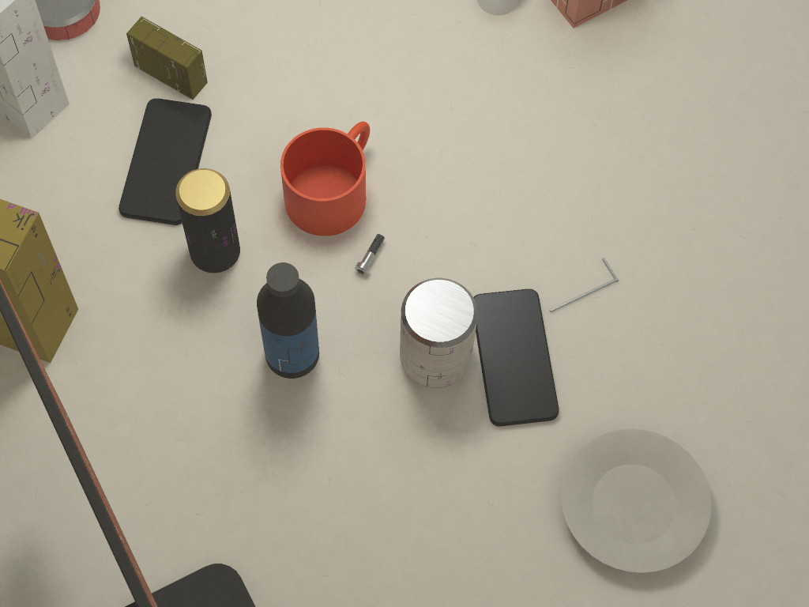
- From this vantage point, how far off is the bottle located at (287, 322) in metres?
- approximately 1.46 metres
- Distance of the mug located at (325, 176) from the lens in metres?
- approximately 1.67 metres
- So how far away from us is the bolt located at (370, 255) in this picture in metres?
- approximately 1.62 metres
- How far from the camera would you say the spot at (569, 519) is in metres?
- approximately 1.49 metres
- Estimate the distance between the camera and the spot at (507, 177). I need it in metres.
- approximately 1.68 metres
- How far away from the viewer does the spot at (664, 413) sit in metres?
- approximately 1.56 metres
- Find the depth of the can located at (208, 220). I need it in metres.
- approximately 1.51 metres
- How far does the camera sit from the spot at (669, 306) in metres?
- approximately 1.61 metres
